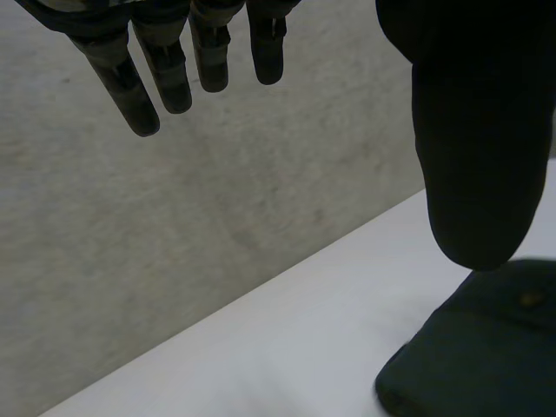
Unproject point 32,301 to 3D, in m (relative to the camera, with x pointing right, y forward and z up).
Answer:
(-0.405, 0.555, -0.147)

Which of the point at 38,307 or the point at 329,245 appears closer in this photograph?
the point at 38,307

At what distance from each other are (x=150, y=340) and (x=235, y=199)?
0.309 meters

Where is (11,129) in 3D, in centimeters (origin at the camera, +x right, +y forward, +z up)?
(-42.8, 54.1, 13.1)

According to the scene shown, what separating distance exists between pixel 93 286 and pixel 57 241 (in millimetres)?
96

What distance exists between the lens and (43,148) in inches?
21.97

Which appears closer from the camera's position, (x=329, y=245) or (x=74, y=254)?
(x=74, y=254)

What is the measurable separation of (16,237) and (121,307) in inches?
7.91

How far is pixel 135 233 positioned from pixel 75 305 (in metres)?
0.156

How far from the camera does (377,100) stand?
32.70 inches

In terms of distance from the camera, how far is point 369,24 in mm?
820

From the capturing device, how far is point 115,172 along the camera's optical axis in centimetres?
60.2

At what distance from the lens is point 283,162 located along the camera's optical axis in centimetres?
73.2

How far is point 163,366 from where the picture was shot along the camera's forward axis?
0.547 m

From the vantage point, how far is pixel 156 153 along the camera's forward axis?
2.067ft

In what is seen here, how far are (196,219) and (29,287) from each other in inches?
11.54

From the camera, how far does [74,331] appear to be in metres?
0.579

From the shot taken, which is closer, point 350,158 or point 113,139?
point 113,139

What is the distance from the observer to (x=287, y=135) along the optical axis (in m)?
0.735

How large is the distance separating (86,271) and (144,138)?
0.255 m

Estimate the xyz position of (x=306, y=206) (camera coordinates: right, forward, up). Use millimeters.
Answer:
(61, 756, 11)
